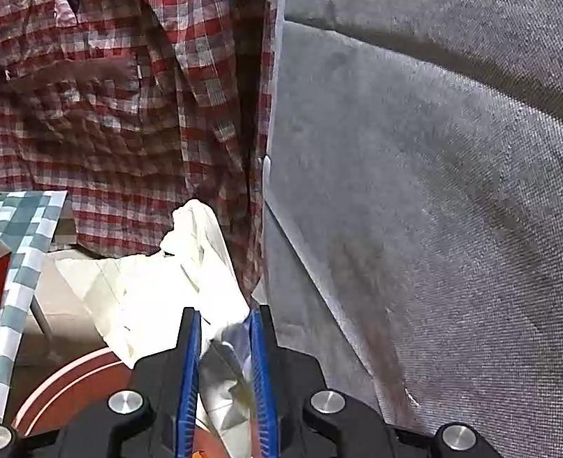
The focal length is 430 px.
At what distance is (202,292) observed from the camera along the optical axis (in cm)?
14.4

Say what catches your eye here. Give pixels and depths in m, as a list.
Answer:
- pink bin (57, 389): 0.308 m

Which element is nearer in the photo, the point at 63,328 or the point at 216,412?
the point at 216,412

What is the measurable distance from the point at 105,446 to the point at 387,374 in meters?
0.195

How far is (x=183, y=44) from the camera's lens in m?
0.438

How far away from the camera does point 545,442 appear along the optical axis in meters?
0.109

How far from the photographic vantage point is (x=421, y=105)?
183 millimetres

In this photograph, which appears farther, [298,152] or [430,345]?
[298,152]

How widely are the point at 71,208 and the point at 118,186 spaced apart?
147 mm

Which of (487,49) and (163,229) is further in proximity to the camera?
(163,229)

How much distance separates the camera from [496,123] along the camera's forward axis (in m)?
0.136

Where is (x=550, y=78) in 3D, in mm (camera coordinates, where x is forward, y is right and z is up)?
(106, 84, 44)

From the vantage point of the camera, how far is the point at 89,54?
23.08 inches

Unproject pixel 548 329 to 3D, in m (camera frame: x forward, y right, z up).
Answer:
(0.115, 0.086, -0.032)

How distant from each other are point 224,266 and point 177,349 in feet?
0.198

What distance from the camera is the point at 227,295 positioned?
0.144 meters

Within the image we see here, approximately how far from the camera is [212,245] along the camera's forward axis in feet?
0.515

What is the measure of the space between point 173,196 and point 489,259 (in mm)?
618
